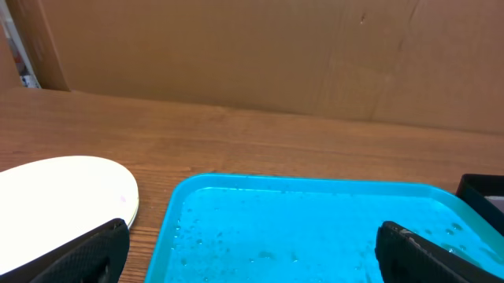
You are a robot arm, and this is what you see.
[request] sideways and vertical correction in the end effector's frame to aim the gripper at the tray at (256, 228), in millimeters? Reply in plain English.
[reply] Move the gripper 4 mm to the right and 151 mm down.
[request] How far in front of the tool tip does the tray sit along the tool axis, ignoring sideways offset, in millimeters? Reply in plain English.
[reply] Roughly 155 mm ahead of the tips.
